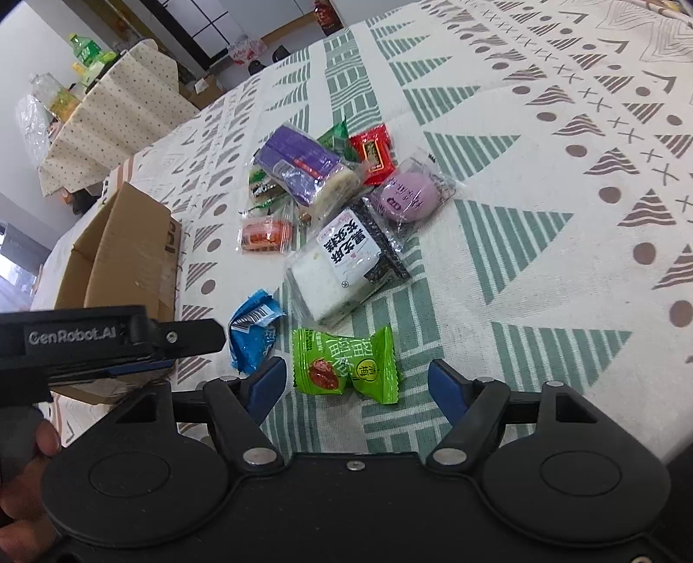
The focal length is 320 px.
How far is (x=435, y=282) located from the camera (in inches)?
7.38

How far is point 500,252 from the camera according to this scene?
17.7 centimetres

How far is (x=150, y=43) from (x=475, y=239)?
118.8 centimetres

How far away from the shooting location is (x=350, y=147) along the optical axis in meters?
0.25

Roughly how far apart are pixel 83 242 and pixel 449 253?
447mm

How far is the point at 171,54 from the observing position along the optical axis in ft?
7.40

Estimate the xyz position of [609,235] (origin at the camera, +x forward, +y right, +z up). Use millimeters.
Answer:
(147, 152, 29)

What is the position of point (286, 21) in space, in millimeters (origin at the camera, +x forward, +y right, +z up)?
(1937, -559, 2148)

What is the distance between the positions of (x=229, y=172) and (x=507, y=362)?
358 mm

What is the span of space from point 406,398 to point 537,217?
13.6cm

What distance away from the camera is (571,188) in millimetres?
172

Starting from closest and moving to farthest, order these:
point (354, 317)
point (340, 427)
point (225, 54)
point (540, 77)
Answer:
point (340, 427)
point (354, 317)
point (540, 77)
point (225, 54)

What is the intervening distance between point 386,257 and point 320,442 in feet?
0.39

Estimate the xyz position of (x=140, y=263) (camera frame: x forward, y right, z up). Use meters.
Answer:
(0.266, -0.209, 0.021)

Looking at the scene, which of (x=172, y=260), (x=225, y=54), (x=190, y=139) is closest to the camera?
(x=172, y=260)

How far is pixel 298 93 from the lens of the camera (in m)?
0.39

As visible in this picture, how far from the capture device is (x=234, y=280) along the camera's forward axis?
0.879 feet

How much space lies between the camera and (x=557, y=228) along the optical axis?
167mm

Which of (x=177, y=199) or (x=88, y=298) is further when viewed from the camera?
(x=177, y=199)

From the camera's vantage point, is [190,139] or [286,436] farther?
[190,139]

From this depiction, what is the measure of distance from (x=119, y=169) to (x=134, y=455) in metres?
0.88

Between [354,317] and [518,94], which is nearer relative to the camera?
[354,317]

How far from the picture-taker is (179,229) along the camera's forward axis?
356 millimetres
